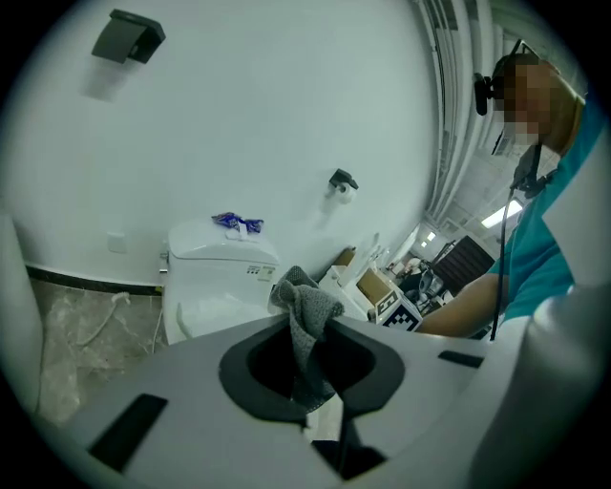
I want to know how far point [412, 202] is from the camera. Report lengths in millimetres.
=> 2182 mm
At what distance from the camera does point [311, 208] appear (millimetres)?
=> 918 mm
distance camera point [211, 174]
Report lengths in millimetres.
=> 468 mm
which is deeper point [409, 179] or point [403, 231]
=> Point [403, 231]
